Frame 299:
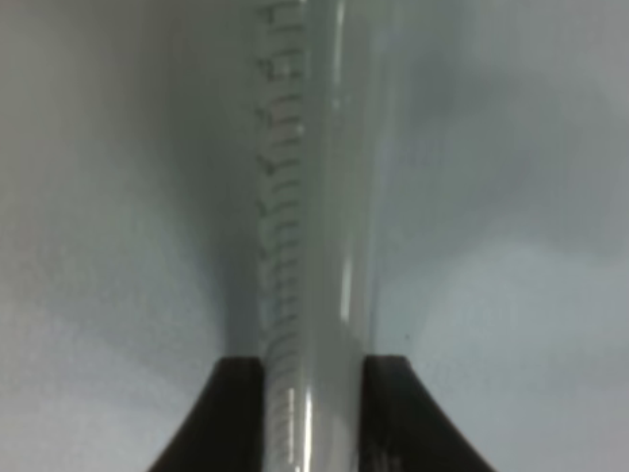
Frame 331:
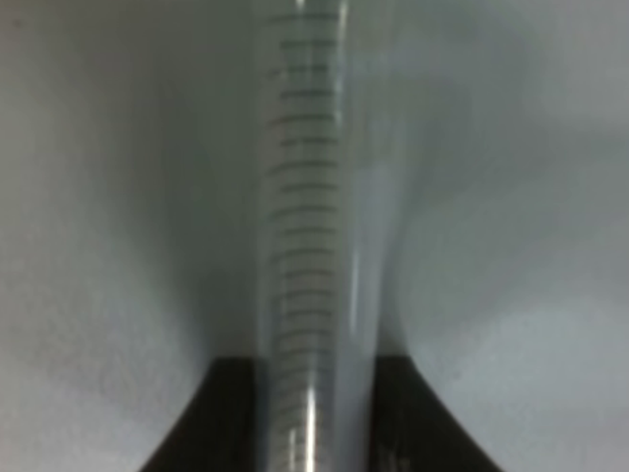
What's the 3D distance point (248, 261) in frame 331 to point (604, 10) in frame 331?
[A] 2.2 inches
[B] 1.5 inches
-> A
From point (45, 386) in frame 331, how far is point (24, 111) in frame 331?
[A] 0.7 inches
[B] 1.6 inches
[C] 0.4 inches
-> B
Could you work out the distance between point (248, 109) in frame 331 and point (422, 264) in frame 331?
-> 1.3 inches.
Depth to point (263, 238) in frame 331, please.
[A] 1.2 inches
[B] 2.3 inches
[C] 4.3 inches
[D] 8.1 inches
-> C
